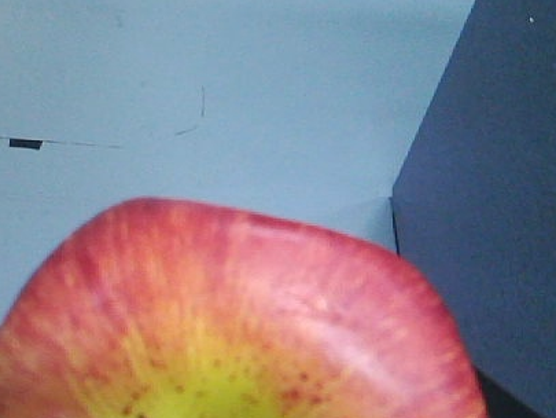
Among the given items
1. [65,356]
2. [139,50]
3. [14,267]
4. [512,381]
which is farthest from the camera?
[139,50]

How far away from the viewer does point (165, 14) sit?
1561 millimetres

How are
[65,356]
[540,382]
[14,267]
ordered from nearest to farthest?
[65,356], [540,382], [14,267]

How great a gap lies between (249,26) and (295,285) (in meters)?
1.53

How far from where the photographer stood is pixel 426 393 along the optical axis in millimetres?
92

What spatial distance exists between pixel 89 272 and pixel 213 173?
1.24 metres

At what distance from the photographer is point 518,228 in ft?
2.60

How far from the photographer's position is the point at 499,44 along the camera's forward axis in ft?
2.80

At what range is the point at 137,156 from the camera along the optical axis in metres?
1.33

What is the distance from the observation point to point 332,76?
1.50 meters

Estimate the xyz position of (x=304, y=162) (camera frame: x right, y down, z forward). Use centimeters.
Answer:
(5.1, -9.2, 136.1)

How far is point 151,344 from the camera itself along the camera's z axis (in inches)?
3.46

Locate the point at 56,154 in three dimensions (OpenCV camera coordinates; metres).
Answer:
(-0.439, -0.108, 1.313)

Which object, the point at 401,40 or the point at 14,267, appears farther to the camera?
the point at 401,40

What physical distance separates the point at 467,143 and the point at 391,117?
50.9cm

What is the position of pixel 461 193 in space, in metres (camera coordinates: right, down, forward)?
(0.253, -0.022, 0.968)

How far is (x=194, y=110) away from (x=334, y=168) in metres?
0.32

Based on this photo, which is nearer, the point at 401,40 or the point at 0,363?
the point at 0,363

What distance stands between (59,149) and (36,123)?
0.283ft

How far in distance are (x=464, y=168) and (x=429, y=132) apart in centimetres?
17.6

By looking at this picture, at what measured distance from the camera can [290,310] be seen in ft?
0.30

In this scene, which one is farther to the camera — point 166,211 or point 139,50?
point 139,50

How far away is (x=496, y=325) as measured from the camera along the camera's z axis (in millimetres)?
842
